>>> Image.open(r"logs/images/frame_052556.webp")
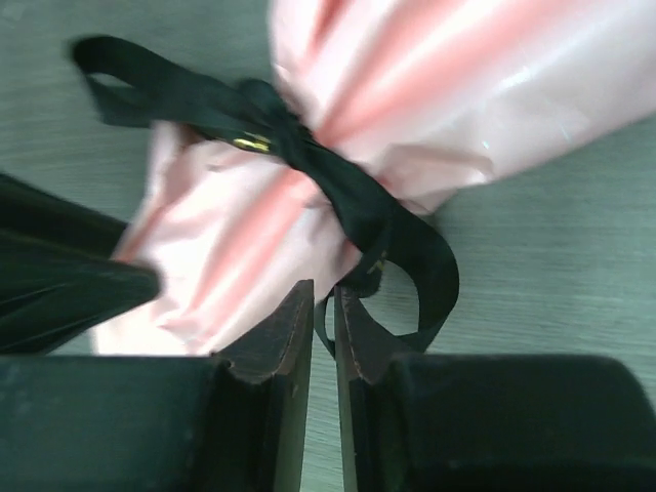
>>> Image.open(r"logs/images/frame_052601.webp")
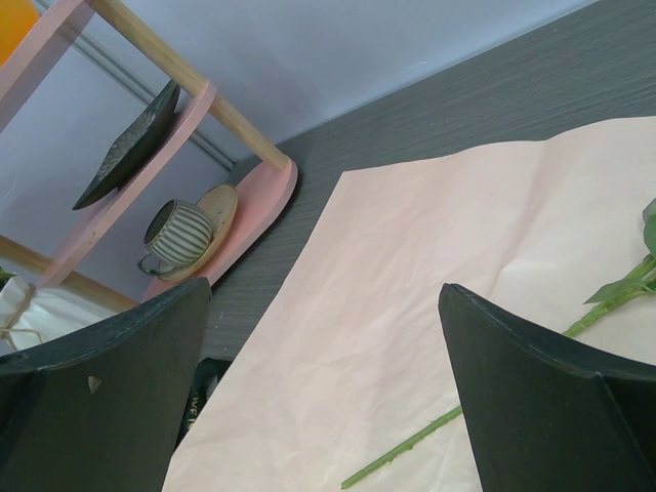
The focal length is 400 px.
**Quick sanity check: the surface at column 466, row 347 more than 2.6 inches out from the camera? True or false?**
True.

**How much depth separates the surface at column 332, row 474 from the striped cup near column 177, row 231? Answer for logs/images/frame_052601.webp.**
10.6 inches.

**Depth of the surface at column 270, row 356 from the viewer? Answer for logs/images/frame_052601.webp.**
17.4 inches.

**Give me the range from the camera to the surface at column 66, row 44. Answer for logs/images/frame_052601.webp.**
20.7 inches.

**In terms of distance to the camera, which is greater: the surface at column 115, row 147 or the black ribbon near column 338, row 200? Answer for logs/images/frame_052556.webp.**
The surface at column 115, row 147.

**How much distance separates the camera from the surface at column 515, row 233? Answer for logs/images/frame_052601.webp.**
12.8 inches.

